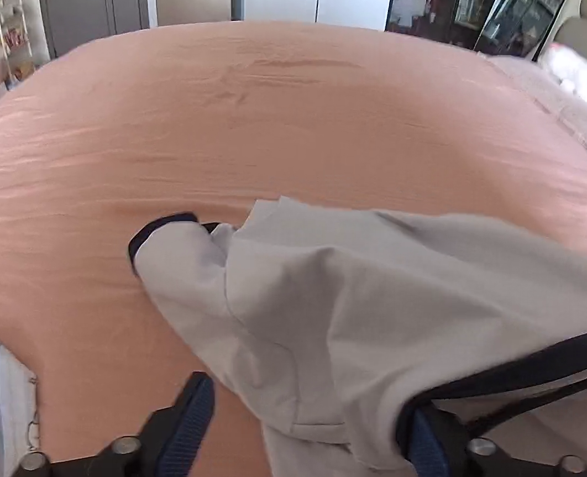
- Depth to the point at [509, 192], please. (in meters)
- Somewhere near 0.370m.
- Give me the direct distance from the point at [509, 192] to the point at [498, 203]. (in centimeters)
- roughly 4.2cm
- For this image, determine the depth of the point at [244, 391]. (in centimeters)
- Its depth is about 16.4cm.
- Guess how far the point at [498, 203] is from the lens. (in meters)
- I'd estimate 0.350m.
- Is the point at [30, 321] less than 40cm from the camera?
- yes
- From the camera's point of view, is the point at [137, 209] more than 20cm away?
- yes
